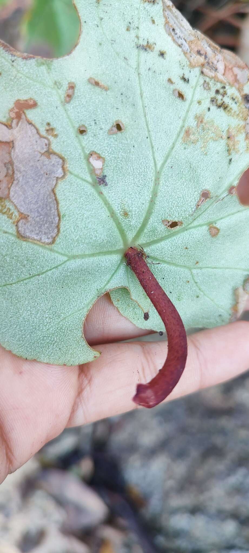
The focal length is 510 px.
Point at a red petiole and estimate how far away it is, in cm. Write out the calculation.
Pixel: (172, 330)
Opposite edges: (142, 250), (166, 396)
Apparent size = sqrt((166 - 142)^2 + (396 - 250)^2) = 148 px
Actual size ≈ 3.9 cm
Distance from the camera = focal length * actual size / apparent size = 510 * 3.9 / 148 = 13.4 cm
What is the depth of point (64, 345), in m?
0.144
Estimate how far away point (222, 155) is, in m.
0.142
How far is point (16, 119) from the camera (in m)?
0.126
